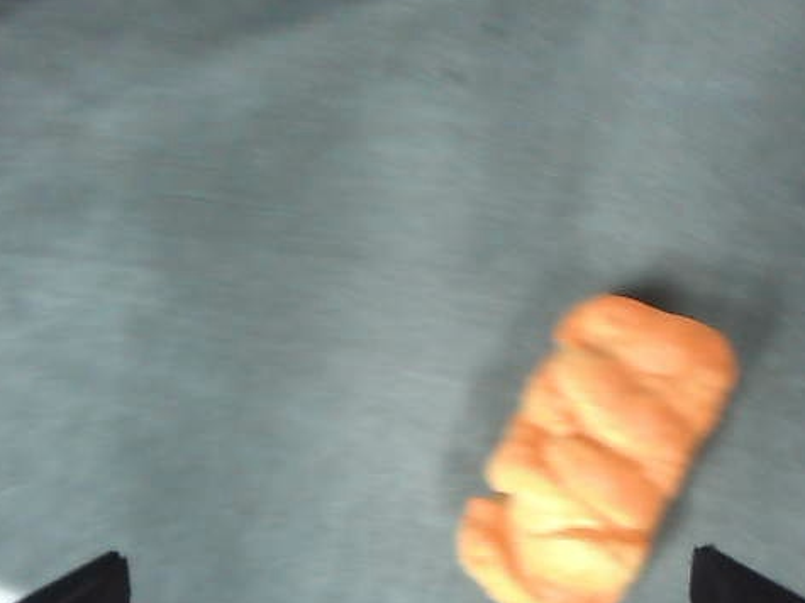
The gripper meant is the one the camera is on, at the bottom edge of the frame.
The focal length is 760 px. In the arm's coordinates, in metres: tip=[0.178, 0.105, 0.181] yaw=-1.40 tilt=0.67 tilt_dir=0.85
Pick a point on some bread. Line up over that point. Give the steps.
Bread: at (599, 458)
Going straight down, the gripper lands at: (582, 539)
Offset right in the picture: about 0.005 m
Offset up in the picture: about 0.024 m
Picture right, in the arm's axes = (cos(yaw), sin(yaw)) = (cos(-1.40), sin(-1.40)) = (0.170, -0.985)
Picture up, in the arm's axes = (-sin(yaw), cos(yaw)) = (0.985, 0.170)
Move = offset right * picture right + offset up * picture up = 0.005 * (0.170, -0.985) + 0.024 * (0.985, 0.170) = (0.024, -0.001) m
New position = tip + move = (0.178, 0.105) + (0.024, -0.001) = (0.202, 0.104) m
Length of the move = sqrt(0.024^2 + (-0.001)^2) = 0.024 m
Lined up to begin with (within 0.02 m)? 0.024 >= 0.02, so no
